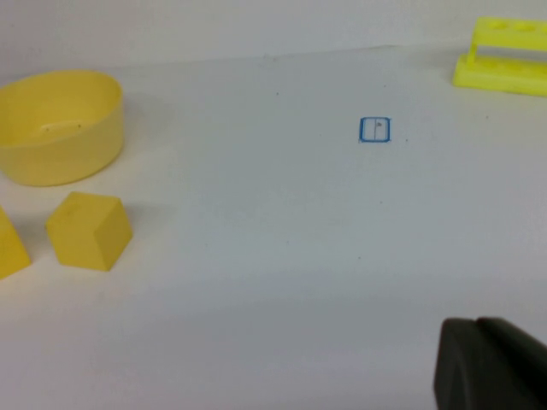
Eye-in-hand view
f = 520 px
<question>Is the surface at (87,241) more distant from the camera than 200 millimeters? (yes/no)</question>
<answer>Yes</answer>
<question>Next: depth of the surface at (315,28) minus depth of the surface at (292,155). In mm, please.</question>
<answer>Roughly 130 millimeters</answer>
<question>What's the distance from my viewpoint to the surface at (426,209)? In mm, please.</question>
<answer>Roughly 388 millimeters</answer>
